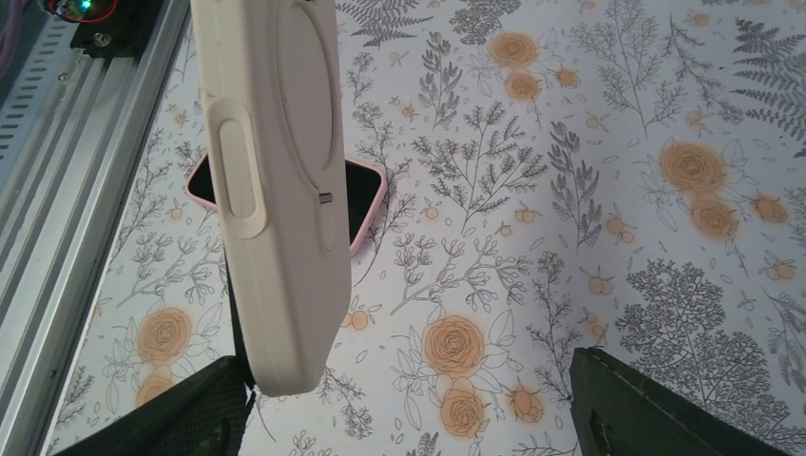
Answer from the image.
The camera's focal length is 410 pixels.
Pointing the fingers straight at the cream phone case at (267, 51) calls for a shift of 3 cm left and 7 cm up.
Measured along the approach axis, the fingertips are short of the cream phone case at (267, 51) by 2 cm.
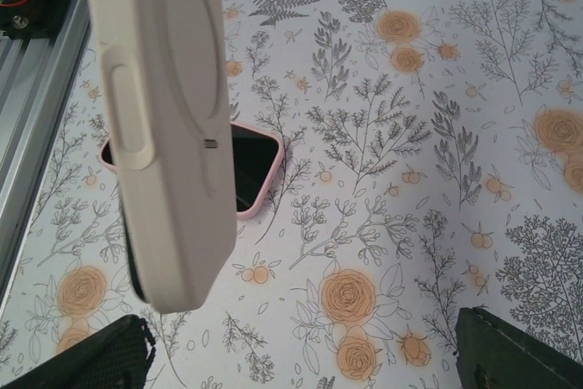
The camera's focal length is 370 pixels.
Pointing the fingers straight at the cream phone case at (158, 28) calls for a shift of 4 cm left and 7 cm up.
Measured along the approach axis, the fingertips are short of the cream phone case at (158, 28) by 2 cm.
